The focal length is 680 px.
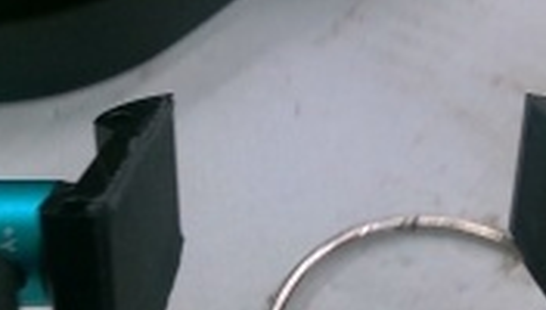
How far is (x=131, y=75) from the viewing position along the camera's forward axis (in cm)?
20.9

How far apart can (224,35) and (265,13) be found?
0.02 meters

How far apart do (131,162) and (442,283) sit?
10.8 centimetres

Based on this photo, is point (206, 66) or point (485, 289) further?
point (206, 66)

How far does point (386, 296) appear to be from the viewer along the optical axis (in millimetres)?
168

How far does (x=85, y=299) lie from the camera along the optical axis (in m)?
0.08

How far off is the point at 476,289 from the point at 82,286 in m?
0.12

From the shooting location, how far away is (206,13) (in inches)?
8.81

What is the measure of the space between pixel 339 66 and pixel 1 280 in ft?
0.53

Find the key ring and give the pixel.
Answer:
(407, 227)

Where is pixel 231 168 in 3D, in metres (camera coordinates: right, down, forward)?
(-0.012, 0.004, 0.190)

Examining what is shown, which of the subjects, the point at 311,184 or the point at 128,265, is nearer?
the point at 128,265

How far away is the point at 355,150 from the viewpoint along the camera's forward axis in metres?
0.20

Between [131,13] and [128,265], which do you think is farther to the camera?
[131,13]

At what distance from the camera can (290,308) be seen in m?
0.17

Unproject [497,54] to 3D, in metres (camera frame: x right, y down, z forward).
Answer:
(0.076, -0.034, 0.226)

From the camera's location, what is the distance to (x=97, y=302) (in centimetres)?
7.8

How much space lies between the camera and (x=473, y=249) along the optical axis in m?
0.18
